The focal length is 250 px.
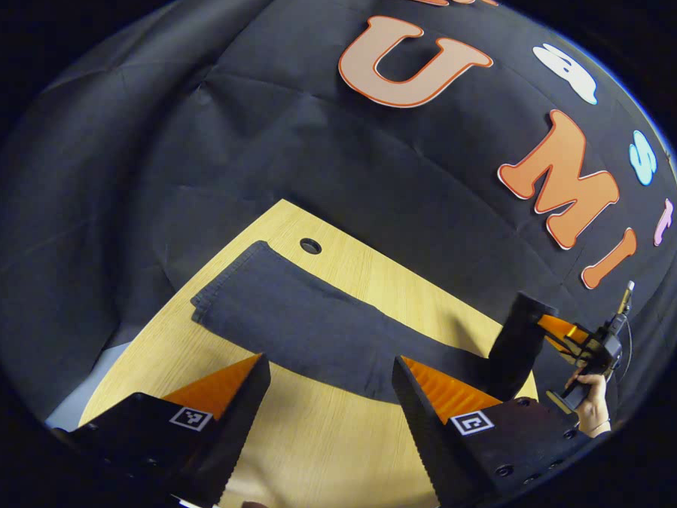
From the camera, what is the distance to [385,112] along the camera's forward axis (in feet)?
1.493

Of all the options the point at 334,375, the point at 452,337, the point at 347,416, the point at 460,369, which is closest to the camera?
the point at 347,416

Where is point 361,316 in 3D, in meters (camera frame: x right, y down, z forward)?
(0.045, 0.139, 0.461)

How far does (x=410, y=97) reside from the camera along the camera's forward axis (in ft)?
1.323

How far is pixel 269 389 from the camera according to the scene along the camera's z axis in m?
0.261

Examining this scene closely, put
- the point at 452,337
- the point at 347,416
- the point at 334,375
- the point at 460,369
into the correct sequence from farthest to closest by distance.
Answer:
the point at 452,337, the point at 460,369, the point at 334,375, the point at 347,416

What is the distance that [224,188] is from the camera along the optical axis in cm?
62.8

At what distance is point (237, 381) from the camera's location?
10.3 centimetres

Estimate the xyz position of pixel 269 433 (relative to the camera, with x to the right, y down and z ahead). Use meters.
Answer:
(-0.082, 0.248, 0.206)

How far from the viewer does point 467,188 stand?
509 millimetres

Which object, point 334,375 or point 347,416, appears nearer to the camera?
point 347,416

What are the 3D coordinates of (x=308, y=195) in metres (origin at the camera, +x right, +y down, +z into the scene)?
(-0.086, -0.190, 0.668)

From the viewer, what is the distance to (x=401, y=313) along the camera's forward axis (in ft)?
1.778

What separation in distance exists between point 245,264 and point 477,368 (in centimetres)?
62.7

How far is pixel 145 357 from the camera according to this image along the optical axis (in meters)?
0.199

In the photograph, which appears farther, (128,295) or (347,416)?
(128,295)

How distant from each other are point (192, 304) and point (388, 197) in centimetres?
52.3

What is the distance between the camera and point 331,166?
0.595 metres

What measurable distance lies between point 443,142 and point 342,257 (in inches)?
15.93

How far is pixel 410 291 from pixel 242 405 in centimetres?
61.2

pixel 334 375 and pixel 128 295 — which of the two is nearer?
pixel 334 375

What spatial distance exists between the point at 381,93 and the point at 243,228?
1.957 ft

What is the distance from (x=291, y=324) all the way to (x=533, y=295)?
2.674ft
